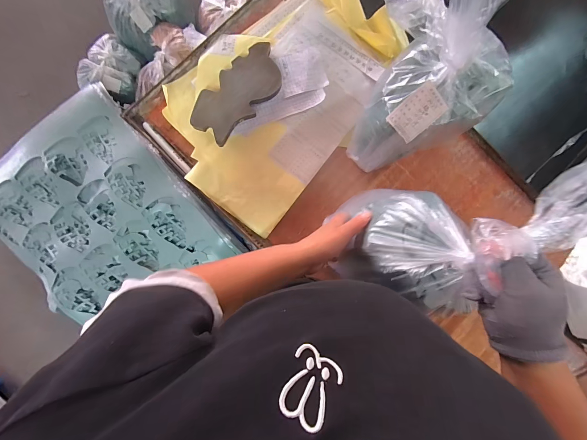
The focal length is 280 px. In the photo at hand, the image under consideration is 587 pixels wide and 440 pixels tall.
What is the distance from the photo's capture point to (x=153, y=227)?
97.7cm

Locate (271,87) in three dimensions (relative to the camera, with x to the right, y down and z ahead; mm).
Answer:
(-41, -253, 541)

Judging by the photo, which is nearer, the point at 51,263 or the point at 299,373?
the point at 299,373

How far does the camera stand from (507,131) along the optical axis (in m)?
1.022

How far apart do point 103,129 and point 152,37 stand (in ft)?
1.295

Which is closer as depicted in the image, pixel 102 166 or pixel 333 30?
pixel 333 30

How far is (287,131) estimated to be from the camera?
0.565 metres

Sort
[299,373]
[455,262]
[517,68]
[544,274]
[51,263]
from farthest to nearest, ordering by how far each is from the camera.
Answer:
[517,68]
[51,263]
[455,262]
[544,274]
[299,373]

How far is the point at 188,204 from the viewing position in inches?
39.49

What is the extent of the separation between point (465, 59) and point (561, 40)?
1273mm

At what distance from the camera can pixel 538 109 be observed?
100.1 cm

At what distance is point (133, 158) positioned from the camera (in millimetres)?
986

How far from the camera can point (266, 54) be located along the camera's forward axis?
21.62 inches

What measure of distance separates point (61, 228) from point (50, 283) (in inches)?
7.36

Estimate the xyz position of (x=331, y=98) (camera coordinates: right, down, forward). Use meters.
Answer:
(0.077, -0.246, 0.573)

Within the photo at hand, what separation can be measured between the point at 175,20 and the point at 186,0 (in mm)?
99

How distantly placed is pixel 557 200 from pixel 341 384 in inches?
9.70

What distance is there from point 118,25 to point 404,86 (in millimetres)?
1171

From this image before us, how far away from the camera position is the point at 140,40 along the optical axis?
108.1cm

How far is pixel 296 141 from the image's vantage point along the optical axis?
1.869ft

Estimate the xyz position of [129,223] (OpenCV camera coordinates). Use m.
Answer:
(-0.567, 0.012, 0.979)

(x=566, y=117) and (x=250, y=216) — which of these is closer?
(x=250, y=216)

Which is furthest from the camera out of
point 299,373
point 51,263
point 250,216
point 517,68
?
point 517,68
